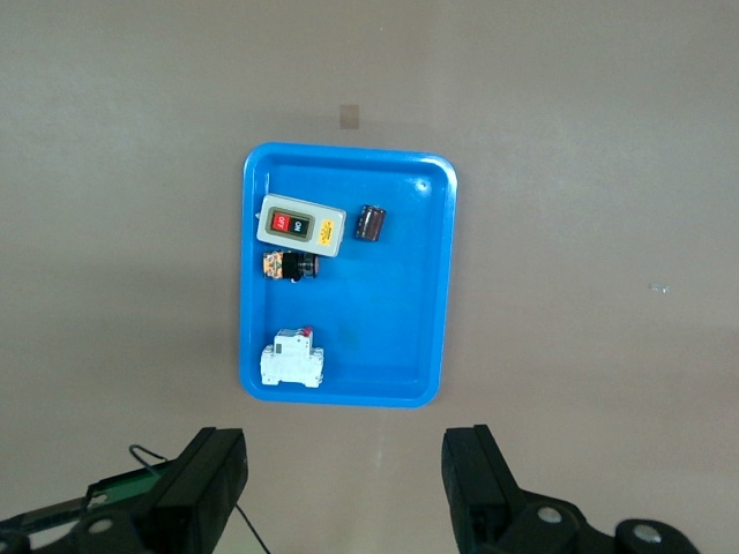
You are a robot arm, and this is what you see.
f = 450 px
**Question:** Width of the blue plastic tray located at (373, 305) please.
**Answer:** 0.262 meters

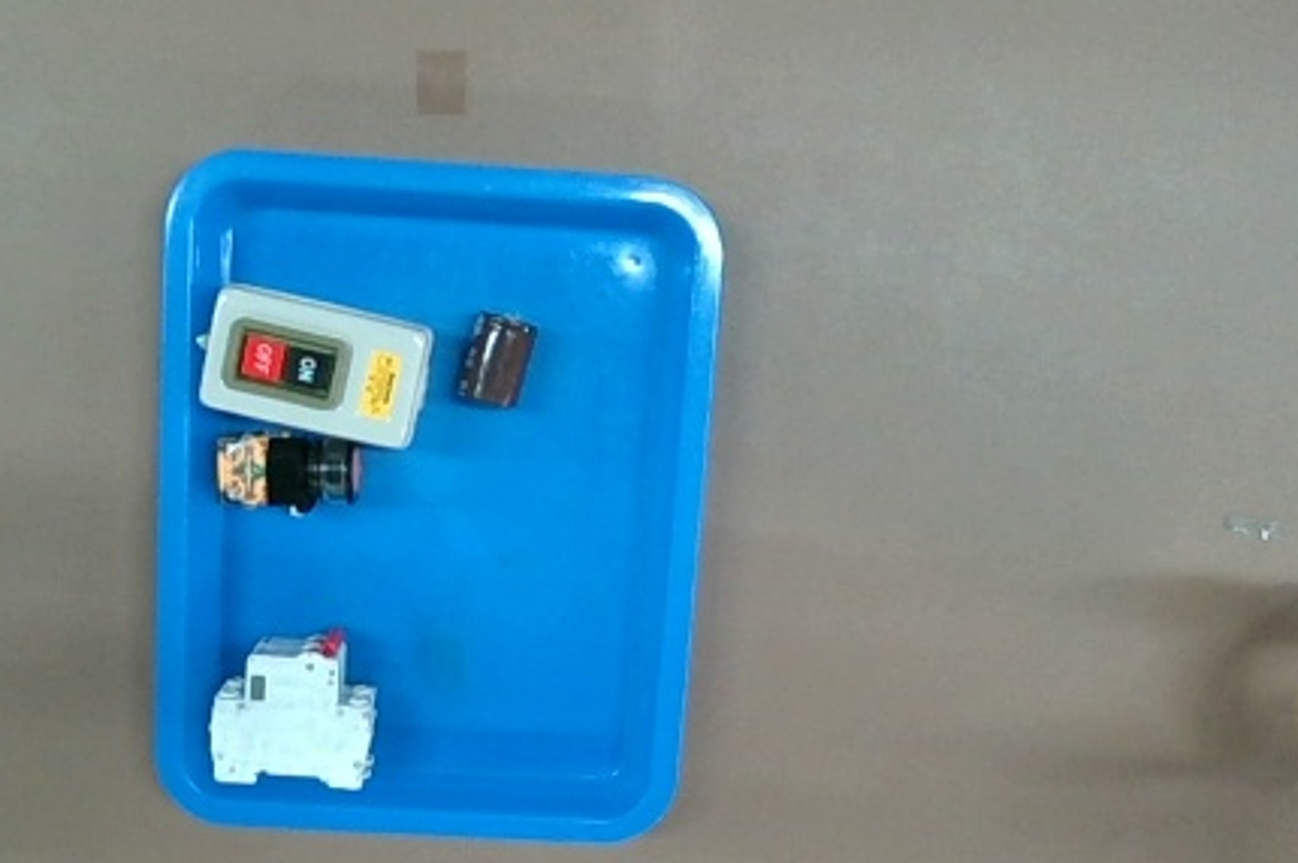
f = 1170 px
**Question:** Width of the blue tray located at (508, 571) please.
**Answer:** 0.261 meters

